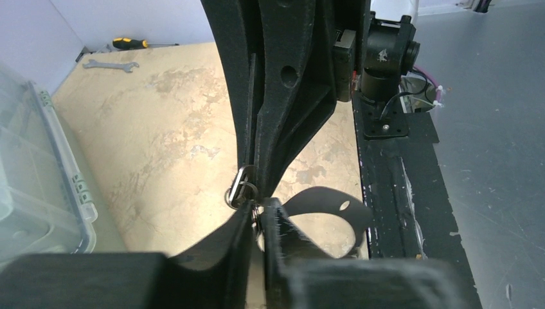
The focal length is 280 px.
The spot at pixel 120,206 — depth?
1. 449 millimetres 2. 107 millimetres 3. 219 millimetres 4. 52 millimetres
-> 1
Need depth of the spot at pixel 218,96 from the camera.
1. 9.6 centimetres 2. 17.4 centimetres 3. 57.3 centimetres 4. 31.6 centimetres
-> 3
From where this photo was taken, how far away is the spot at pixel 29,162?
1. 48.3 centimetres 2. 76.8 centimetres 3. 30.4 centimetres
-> 3
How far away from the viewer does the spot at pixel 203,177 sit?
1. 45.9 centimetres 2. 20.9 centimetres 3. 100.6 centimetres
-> 1
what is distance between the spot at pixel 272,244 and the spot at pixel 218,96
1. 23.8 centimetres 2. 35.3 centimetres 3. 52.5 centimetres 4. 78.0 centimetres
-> 3
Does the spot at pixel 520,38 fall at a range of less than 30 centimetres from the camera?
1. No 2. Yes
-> 1
